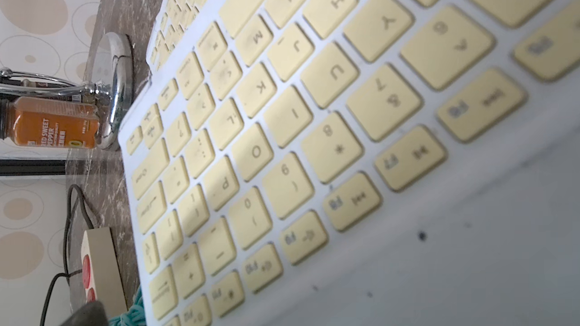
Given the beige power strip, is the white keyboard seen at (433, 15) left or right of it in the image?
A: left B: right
B
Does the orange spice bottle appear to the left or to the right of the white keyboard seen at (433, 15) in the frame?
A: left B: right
A
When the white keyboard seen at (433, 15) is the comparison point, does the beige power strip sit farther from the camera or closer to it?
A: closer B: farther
B
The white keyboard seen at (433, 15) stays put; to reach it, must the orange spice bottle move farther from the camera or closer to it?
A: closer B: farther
A
